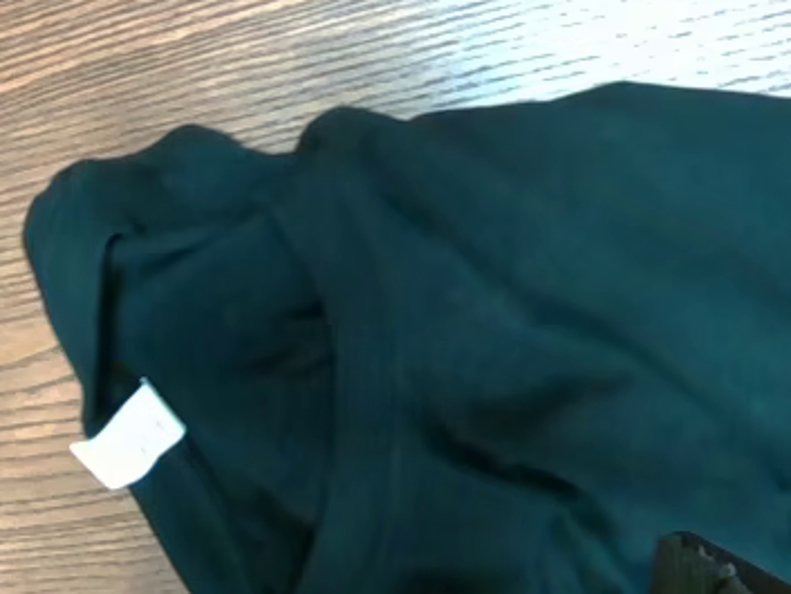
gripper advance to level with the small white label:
15.1 centimetres.
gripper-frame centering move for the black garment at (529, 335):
Right 7.4 centimetres / down 4.3 centimetres.
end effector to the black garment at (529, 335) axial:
13.8 centimetres.
